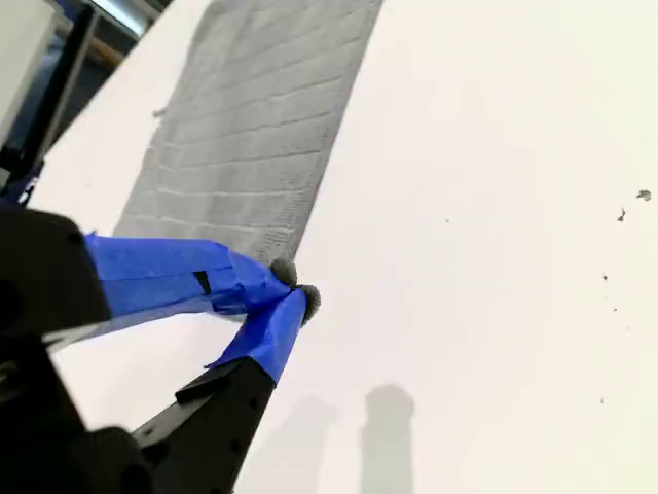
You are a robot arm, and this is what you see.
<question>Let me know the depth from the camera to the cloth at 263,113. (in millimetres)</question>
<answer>About 340 mm</answer>
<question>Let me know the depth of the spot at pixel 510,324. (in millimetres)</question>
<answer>About 161 mm</answer>
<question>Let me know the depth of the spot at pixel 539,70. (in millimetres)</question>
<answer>About 190 mm</answer>
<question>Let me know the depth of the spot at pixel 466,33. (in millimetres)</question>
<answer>About 227 mm</answer>
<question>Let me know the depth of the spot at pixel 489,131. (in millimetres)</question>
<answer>About 195 mm</answer>
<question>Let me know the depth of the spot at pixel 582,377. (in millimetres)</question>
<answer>About 141 mm</answer>
